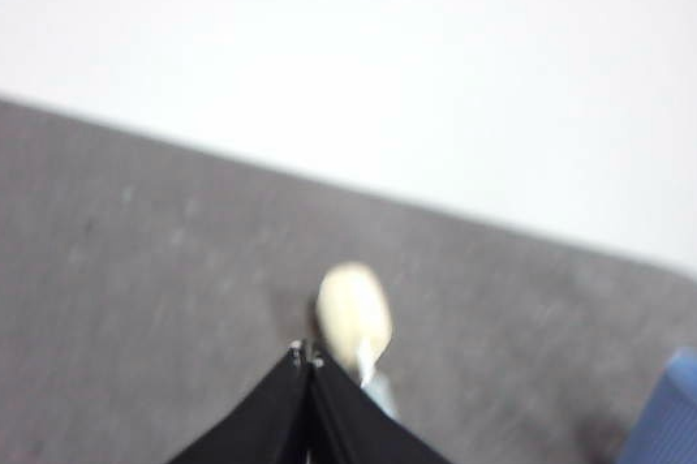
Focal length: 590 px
[INFO] the cup located at x=678, y=430 lateral position vs fingertips: 24.7cm right
[INFO] the cup located at x=678, y=430 depth along approach from the gripper tips: 21.2cm
[INFO] hand-cam up/down offset from the tool axis to the cup located at x=678, y=430: 18.3cm down
